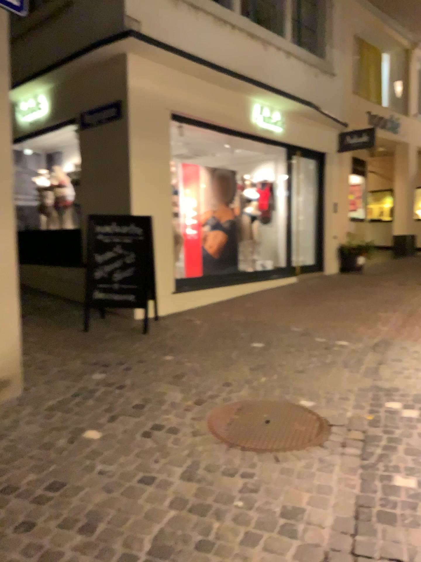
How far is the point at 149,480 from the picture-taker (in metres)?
2.26

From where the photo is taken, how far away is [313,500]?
2.09 m

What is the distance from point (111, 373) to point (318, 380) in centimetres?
159

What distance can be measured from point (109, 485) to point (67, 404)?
40.9 inches

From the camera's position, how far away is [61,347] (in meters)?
4.34

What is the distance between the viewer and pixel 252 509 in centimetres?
203

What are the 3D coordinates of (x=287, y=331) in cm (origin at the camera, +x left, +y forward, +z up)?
(-80, 489, -59)

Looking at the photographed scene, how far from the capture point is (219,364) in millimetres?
3928

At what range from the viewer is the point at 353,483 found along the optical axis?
2.22 metres

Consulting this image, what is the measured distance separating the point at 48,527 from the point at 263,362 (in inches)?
92.8

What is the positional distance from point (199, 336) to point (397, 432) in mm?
2369

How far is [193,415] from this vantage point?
3.00 metres

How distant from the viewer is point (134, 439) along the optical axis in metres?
2.67

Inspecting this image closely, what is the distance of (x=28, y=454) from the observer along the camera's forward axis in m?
2.52

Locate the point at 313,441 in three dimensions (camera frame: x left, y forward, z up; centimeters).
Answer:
(-58, 265, -93)

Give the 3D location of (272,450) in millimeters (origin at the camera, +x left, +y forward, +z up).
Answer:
(-336, 2555, -945)

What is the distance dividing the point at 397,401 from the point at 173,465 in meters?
1.59
